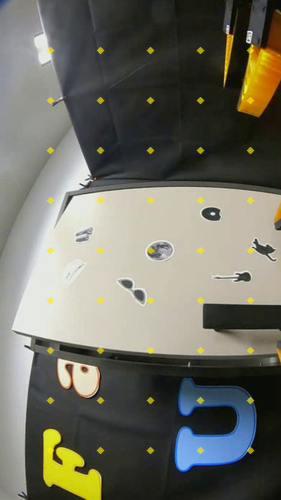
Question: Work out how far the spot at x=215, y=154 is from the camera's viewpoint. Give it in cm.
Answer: From where the picture was taken, the spot at x=215, y=154 is about 109.9 centimetres away.

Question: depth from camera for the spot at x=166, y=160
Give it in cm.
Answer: The spot at x=166, y=160 appears at a camera distance of 121.9 centimetres.

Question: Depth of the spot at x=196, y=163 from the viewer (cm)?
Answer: The spot at x=196, y=163 appears at a camera distance of 117.7 centimetres.

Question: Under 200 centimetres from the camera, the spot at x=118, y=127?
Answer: Yes.

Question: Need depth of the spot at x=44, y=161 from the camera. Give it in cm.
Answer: The spot at x=44, y=161 sits 248.5 centimetres from the camera.

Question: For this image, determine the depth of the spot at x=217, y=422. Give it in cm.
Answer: From where the picture was taken, the spot at x=217, y=422 is about 54.2 centimetres away.

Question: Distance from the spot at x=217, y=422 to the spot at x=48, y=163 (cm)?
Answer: The estimated distance from the spot at x=217, y=422 to the spot at x=48, y=163 is 299.0 centimetres.

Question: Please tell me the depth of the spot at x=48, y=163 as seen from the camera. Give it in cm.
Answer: In camera coordinates, the spot at x=48, y=163 has a depth of 249.0 centimetres.

